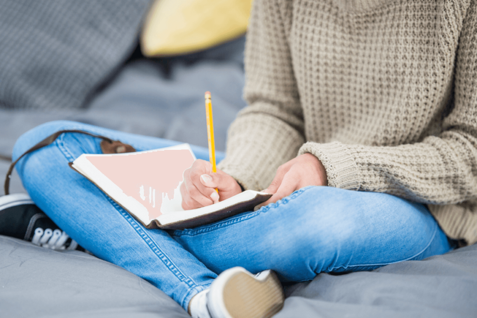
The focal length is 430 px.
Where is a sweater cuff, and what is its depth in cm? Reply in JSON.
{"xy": [336, 163], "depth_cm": 64.1}
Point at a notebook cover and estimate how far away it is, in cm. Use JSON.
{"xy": [197, 219], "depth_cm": 57.9}
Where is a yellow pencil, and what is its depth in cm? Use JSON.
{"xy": [211, 133], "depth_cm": 63.7}
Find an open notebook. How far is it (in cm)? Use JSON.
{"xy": [157, 186], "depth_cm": 68.5}
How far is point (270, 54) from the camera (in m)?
0.859
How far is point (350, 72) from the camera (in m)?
0.769
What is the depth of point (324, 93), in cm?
79.7
